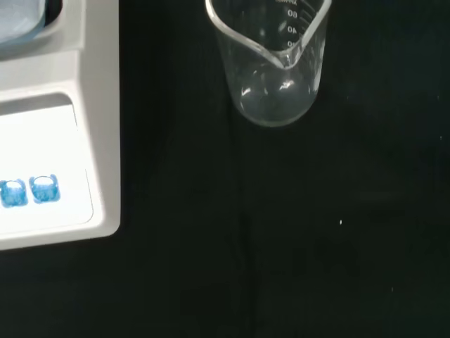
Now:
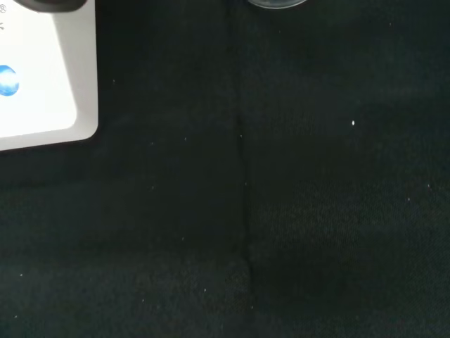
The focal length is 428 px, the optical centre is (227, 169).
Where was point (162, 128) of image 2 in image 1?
[175, 225]
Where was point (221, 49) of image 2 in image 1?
[227, 159]
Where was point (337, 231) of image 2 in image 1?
[330, 321]
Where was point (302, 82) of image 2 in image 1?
[296, 188]
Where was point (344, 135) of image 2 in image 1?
[333, 234]
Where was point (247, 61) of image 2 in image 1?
[248, 169]
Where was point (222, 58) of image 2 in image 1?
[228, 166]
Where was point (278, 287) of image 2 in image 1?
out of view
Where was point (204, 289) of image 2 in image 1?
out of view
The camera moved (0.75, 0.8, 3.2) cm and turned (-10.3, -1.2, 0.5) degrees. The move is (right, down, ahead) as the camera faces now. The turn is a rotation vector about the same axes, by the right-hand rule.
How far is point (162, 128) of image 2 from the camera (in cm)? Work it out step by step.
Same point in image 1: (175, 225)
Lens distortion: small
With the camera's turn undone = (175, 225) rotated by (10.3, 1.2, -0.5) degrees = (185, 148)
Shift in x = 185 − 162 = 23 px
Pixels from centre = 185 − 227 = -42 px
Depth = (focal length × move right − pixels from centre × move ahead) ÷ shift = (428 × 0.75 − (-42) × 3.2) ÷ 23 = (321 − (-134.4)) ÷ 23 = 455.4 ÷ 23 = 19.8 cm
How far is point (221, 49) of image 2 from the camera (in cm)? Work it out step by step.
Same point in image 1: (227, 159)
Lens distortion: small
With the camera's turn undone = (227, 159) rotated by (10.3, 1.2, -0.5) degrees = (236, 81)
Shift in y = 81 − 49 = 32 px
Pixels from centre = 81 − 169 = -88 px
Depth = (focal length × move down − pixels from centre × move ahead) ÷ shift = (428 × 0.8 − (-88) × 3.2) ÷ 32 = (342.4 − (-281.6)) ÷ 32 = 624 ÷ 32 = 19.5 cm
